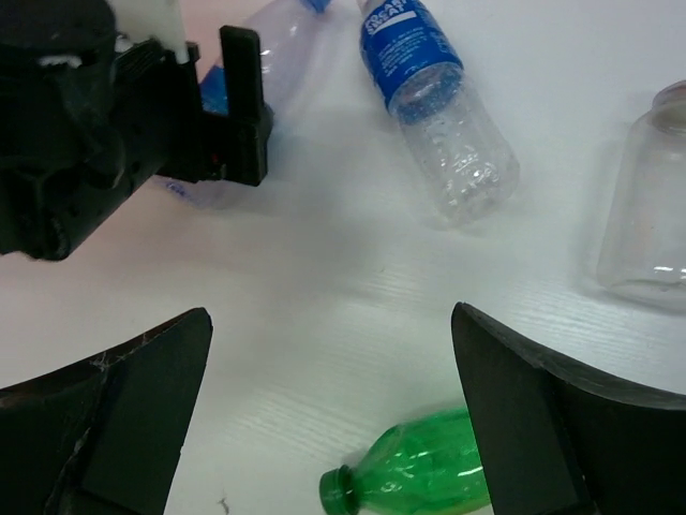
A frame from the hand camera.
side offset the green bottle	Right 5.3 cm
